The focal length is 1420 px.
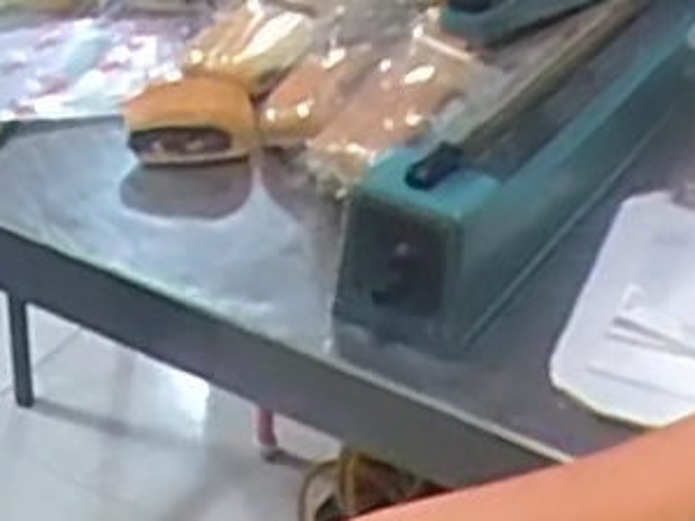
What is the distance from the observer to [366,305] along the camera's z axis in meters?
0.766

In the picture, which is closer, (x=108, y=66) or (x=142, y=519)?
(x=108, y=66)

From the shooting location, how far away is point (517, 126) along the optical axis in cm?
79.4

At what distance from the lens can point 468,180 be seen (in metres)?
0.736

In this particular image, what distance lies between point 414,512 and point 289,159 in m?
0.532

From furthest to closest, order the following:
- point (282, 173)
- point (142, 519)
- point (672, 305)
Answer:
1. point (142, 519)
2. point (282, 173)
3. point (672, 305)

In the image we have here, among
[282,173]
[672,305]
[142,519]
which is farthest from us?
[142,519]

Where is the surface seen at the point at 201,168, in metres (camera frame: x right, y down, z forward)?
(-0.091, -0.057, 0.889)

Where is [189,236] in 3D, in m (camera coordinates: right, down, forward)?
(-0.093, -0.014, 0.835)

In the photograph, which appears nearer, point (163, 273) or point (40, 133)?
point (163, 273)

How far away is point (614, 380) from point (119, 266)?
0.955 ft

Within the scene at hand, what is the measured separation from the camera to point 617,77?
86.9 centimetres

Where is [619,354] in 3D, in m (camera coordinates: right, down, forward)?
(0.145, 0.050, 0.758)

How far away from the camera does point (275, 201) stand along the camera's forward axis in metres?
0.855

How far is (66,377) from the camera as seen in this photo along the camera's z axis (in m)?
1.650

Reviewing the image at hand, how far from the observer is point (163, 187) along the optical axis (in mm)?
872

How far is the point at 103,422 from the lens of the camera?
1.665 meters

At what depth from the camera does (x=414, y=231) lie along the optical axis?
73.0 centimetres

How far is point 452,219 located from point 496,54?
0.290 ft

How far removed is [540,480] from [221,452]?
1287mm

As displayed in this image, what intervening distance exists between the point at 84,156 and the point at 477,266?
272 millimetres

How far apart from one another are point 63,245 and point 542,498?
51.9 cm

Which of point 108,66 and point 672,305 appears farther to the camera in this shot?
point 108,66
